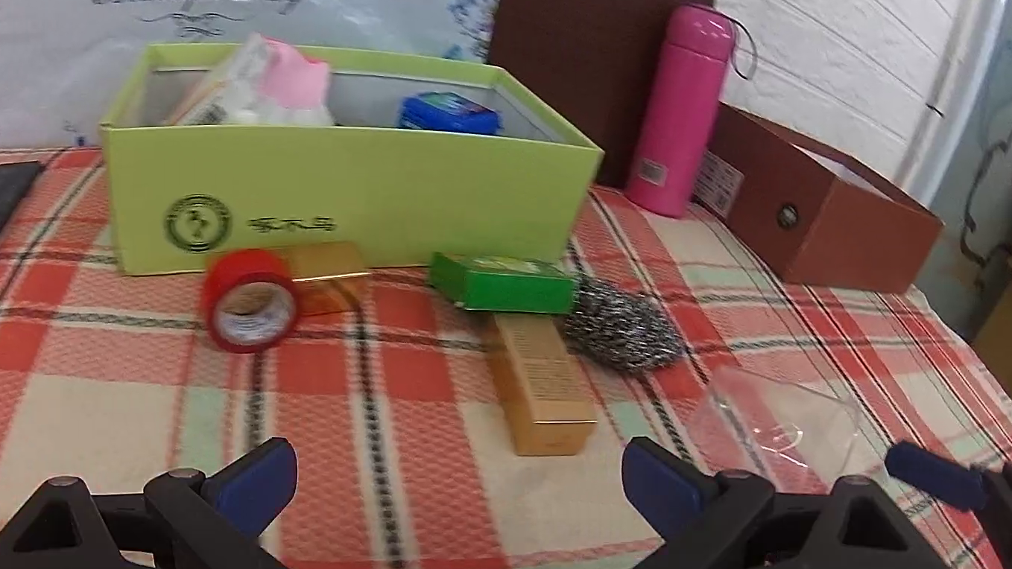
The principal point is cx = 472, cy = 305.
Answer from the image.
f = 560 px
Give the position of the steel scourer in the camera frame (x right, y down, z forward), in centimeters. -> (8.5, 1.2, 28.4)
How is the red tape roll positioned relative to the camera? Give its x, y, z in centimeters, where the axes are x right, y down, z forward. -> (-9.2, -0.3, 23.7)
